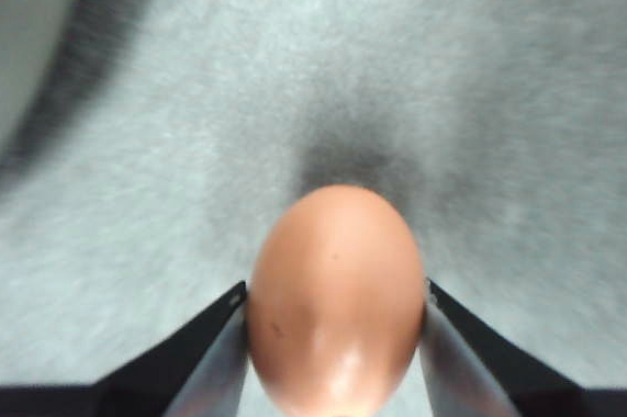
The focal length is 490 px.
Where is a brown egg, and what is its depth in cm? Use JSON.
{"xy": [334, 314], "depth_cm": 10.0}
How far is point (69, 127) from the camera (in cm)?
15.9
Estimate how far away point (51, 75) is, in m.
0.16
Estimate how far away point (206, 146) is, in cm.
15.4
